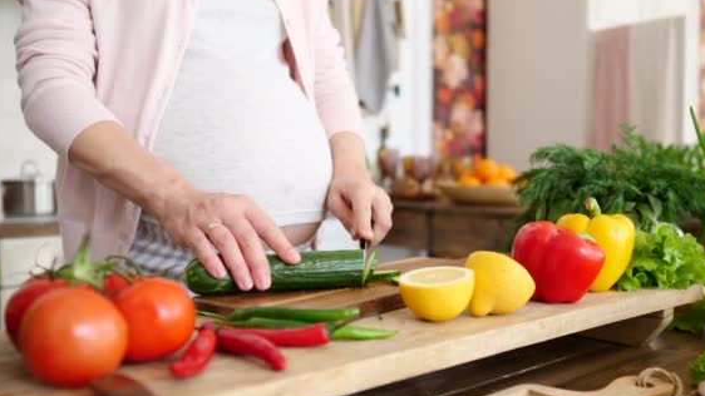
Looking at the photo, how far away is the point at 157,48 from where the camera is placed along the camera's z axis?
1.32m

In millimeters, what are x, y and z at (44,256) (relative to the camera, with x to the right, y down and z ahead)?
(-1105, 209, 2752)

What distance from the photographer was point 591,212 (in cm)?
127

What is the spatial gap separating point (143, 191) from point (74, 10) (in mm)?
375

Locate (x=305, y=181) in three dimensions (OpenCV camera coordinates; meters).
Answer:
(-0.09, -0.03, 1.40)

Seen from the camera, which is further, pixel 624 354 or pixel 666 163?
pixel 666 163

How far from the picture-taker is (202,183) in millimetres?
1334

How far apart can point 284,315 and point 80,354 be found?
26 centimetres

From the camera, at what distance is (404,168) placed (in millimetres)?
3920

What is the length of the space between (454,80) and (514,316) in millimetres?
4035

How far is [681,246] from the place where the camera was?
4.11ft

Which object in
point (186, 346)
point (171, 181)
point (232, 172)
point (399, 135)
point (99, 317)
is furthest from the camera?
point (399, 135)

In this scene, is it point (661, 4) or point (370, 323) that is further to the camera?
point (661, 4)

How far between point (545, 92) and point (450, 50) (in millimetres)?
682

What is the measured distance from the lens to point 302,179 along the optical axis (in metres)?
1.39

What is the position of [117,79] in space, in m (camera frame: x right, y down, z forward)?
(-0.42, -0.21, 1.36)

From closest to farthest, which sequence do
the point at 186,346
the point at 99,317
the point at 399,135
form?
the point at 99,317 → the point at 186,346 → the point at 399,135

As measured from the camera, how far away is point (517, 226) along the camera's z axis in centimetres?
164

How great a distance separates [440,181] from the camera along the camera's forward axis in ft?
12.1

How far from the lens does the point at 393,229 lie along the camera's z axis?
3676 millimetres

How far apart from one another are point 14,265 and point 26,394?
2.07 meters

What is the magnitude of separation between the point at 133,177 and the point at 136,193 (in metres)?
0.03

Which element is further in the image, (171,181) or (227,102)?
(227,102)
